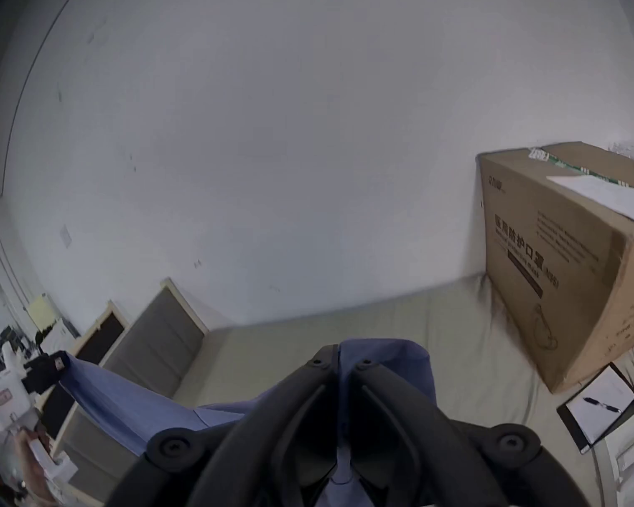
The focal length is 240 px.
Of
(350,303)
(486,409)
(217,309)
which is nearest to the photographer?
(486,409)

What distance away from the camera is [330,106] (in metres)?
0.66

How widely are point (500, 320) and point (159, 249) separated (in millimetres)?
1507

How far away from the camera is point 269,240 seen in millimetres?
933

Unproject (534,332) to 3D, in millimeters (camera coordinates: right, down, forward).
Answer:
(618, 236, 464)

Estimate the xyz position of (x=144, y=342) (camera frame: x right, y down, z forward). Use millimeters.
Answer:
(-811, 412, 877)

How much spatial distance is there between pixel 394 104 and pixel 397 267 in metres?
0.60

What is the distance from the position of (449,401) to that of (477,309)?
37.1 cm

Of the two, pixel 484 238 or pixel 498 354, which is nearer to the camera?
pixel 498 354

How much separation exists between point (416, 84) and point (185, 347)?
152.7cm

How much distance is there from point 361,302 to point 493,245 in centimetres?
59.3

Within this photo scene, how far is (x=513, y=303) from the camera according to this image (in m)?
0.60

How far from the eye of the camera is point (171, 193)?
0.89m

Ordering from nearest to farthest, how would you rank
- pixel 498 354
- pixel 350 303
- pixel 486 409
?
pixel 486 409, pixel 498 354, pixel 350 303

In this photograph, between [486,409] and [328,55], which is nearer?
[486,409]

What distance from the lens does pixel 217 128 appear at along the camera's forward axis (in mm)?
738

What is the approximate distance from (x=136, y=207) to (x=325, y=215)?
93.9cm

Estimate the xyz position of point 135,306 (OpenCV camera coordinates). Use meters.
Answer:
(-1.270, 0.364, 1.331)

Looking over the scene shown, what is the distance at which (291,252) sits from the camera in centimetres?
94.4

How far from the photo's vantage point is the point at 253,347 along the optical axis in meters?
1.02

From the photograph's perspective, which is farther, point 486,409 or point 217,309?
point 217,309

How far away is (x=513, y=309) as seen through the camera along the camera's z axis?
601mm

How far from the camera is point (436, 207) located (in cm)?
76.3
